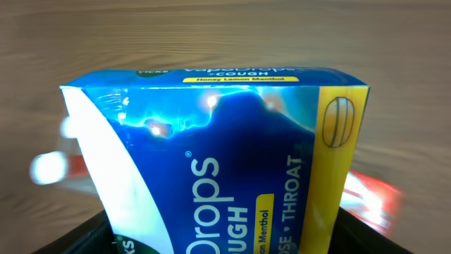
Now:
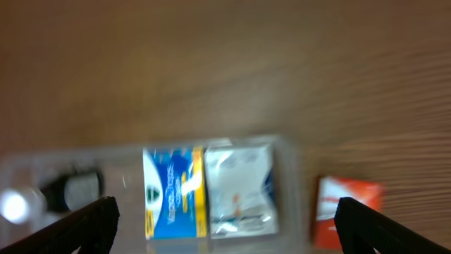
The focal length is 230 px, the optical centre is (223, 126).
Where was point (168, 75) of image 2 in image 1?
[227, 51]
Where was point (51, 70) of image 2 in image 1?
[131, 29]
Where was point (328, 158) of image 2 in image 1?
[362, 159]
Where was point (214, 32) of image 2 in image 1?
[278, 21]
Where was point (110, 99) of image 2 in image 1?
[172, 62]
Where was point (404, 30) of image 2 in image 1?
out of view
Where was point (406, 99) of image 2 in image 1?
out of view
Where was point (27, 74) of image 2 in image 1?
[112, 29]
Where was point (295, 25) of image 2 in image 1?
[358, 27]
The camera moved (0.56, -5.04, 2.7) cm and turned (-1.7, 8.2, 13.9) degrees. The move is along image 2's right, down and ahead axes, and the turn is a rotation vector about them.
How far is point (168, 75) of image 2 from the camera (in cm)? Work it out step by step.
In image 1: (227, 51)
Lens distortion: small
With the camera's turn undone = (227, 51) rotated by (1.7, -8.2, -13.9) degrees = (175, 48)
Disparity in y = 48 - 75 = -27 px
Pixels from centre = 48 - 126 = -78 px
Depth = (focal length × move down - pixels from centre × move ahead) / disparity = (230 × (-5.04) - (-78) × 2.7) / (-27) = (-1159.2 - (-210.6)) / (-27) = -948.6 / (-27) = 35.1 cm
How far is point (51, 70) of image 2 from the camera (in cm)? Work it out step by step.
In image 1: (131, 29)
Lens distortion: small
With the camera's turn undone = (131, 29) rotated by (1.7, -8.2, -13.9) degrees = (65, 44)
Disparity in y = 44 - 70 = -26 px
Pixels from centre = 44 - 126 = -82 px
Depth = (focal length × move down - pixels from centre × move ahead) / disparity = (230 × (-5.04) - (-82) × 2.7) / (-26) = (-1159.2 - (-221.4)) / (-26) = -937.8 / (-26) = 36.1 cm
